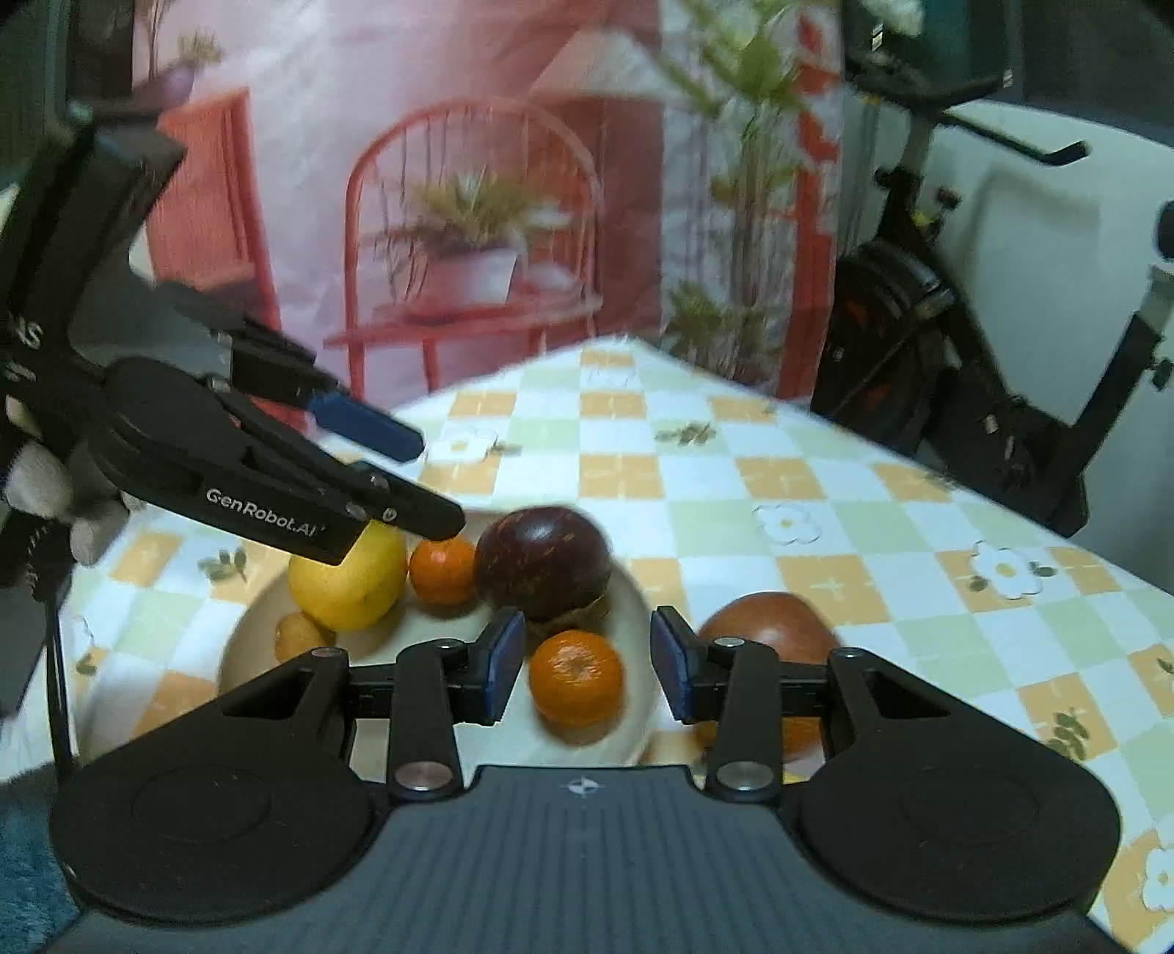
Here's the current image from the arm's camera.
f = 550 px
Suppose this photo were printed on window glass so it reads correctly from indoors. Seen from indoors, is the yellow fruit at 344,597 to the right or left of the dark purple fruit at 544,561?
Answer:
Left.
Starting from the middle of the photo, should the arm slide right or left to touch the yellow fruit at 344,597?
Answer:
Left.
